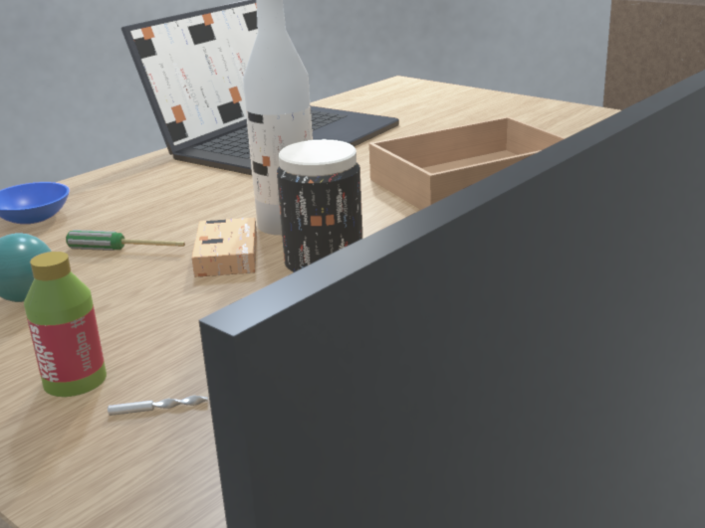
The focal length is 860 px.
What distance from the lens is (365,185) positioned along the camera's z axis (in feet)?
3.93

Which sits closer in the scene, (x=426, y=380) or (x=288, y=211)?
(x=426, y=380)

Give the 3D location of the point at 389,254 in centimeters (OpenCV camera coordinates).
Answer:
(1.6, -0.4, 37.5)

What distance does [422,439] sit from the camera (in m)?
0.44

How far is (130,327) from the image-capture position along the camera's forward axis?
2.799ft

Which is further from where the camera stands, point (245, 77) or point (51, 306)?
point (245, 77)

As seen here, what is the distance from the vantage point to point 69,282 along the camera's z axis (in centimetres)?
72.1

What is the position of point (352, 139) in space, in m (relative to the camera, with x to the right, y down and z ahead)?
(-0.001, -0.196, 1.356)

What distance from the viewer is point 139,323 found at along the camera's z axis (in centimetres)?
86.0

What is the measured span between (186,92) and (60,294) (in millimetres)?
717

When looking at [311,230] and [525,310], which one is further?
[311,230]

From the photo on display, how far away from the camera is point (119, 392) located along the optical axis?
2.454 ft

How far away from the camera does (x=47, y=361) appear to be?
0.73 m

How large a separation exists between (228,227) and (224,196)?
17.7cm

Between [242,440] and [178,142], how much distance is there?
1.06 m

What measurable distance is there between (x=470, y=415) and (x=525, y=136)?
0.85 meters

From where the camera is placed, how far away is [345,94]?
1.67 metres
